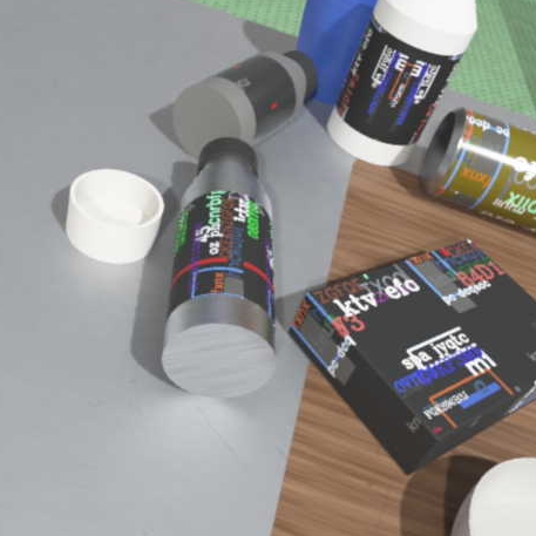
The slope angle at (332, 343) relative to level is 90 degrees.
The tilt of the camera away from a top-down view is 51 degrees.
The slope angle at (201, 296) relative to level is 34 degrees.
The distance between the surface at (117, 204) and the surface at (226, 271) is 9.4 cm.
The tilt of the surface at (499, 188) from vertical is 6 degrees.
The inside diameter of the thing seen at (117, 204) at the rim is 3.8 cm.
